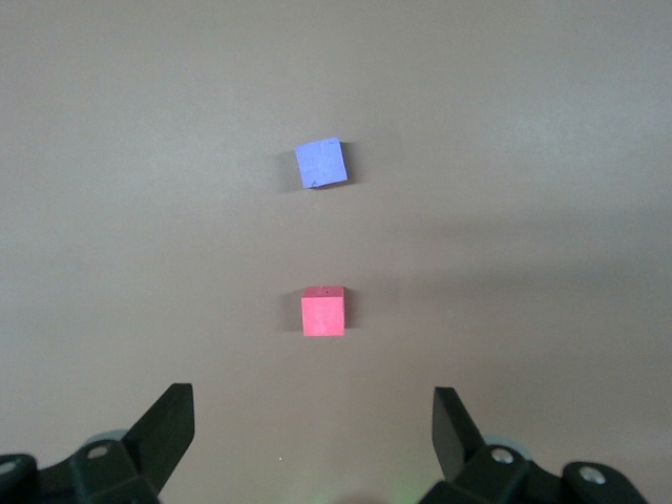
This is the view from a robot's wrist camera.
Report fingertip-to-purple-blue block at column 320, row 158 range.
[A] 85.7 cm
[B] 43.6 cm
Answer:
[B]
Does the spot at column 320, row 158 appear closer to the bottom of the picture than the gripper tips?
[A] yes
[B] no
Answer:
[B]
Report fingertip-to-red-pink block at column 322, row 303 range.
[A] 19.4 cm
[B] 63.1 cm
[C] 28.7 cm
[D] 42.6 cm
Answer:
[D]
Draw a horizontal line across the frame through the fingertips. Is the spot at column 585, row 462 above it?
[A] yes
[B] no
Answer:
[B]
